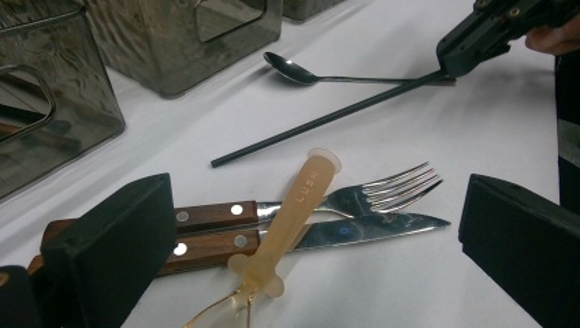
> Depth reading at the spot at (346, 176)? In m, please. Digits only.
0.189
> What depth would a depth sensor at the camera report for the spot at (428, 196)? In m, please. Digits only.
0.185
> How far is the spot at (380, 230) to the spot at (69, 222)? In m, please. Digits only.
0.152
